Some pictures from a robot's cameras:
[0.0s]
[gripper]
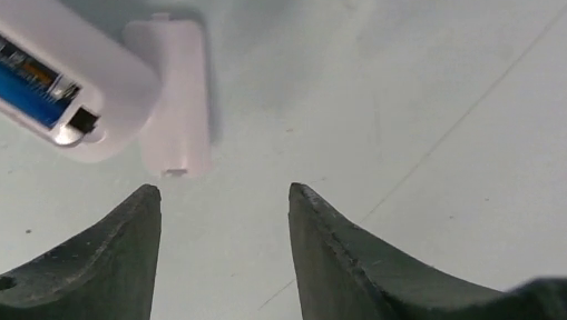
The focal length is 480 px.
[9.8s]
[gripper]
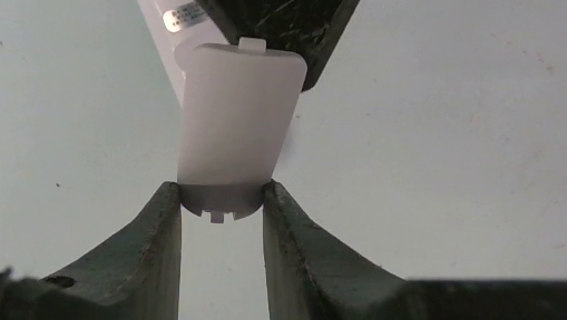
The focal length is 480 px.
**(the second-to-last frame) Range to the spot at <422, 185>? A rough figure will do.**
21 cm

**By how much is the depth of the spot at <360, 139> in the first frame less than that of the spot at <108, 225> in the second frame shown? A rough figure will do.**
10 cm

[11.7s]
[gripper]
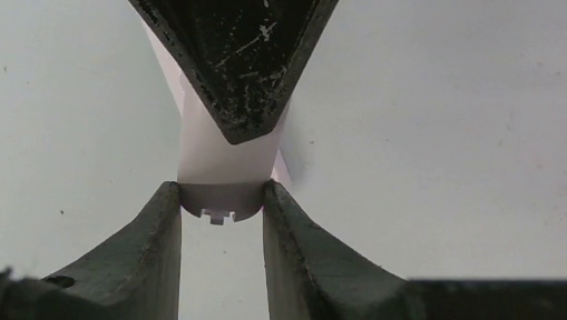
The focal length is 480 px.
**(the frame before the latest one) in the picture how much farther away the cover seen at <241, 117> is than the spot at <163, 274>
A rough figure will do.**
3 cm

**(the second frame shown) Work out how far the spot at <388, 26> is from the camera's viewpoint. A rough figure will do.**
32 cm

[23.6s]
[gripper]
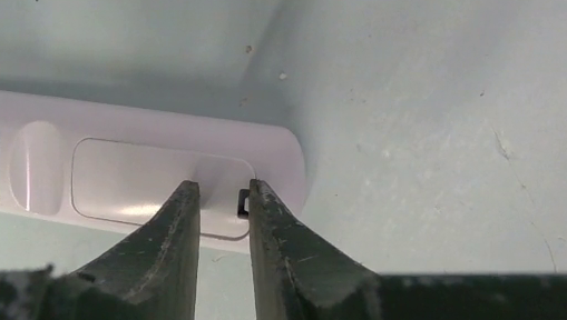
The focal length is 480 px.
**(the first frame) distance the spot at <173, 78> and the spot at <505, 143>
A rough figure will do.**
13 cm

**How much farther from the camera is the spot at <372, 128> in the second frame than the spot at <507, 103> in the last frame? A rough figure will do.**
17 cm

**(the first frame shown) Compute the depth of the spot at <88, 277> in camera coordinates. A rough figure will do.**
7 cm

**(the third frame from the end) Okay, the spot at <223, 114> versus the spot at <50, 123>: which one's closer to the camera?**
the spot at <223, 114>

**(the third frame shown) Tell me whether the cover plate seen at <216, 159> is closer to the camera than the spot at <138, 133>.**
yes

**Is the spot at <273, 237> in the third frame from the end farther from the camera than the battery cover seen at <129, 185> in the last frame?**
no

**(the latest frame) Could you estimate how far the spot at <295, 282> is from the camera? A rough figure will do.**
7 cm

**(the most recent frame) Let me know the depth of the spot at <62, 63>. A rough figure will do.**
16 cm

